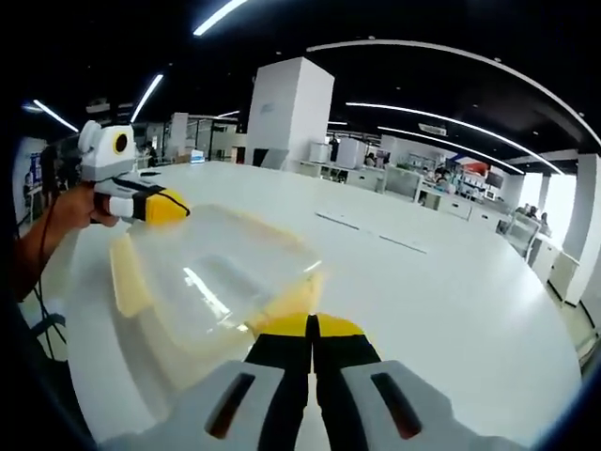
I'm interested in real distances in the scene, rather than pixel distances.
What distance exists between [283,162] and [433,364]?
177.4cm

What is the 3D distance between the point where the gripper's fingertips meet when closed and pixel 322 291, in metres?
0.12

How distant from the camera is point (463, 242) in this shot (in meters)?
0.49

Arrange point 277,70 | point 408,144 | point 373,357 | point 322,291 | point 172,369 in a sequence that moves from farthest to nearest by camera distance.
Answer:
point 408,144, point 277,70, point 322,291, point 172,369, point 373,357

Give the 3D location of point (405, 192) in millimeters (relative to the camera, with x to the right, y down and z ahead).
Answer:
(1072, -426, 2072)

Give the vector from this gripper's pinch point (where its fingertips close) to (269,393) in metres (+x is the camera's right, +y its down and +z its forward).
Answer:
(-0.025, -0.004, -0.082)

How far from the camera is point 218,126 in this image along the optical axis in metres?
5.37

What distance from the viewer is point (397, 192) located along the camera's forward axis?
2.13m

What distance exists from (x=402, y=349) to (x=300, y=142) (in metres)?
3.28

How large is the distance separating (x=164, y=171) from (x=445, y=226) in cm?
160.6

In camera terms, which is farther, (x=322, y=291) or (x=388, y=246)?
(x=388, y=246)

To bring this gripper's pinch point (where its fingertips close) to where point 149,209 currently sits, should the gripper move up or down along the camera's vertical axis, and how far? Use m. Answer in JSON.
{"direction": "up", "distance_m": 0.077}

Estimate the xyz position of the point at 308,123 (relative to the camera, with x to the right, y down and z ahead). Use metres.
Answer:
(-0.060, -1.799, 3.029)

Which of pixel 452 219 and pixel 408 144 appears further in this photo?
pixel 408 144

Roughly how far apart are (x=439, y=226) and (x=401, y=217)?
0.533 feet

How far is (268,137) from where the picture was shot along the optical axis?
302.2cm

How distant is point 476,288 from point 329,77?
407.9 cm

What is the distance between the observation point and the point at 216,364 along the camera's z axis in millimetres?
126

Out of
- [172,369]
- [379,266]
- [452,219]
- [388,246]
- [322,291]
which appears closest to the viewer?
[172,369]

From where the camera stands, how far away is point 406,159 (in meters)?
5.59

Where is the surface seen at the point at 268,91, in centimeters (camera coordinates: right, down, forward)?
(-77.3, -242.1, 280.3)

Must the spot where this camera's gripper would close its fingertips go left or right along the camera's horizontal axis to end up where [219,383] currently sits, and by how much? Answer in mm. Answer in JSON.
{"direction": "left", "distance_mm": 42}

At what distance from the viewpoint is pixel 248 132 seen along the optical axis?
3245 millimetres

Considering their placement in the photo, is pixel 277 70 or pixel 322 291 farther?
pixel 277 70

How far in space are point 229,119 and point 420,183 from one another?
5.95 meters

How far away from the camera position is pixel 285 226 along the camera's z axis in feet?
1.40

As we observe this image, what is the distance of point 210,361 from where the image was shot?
12.7 centimetres
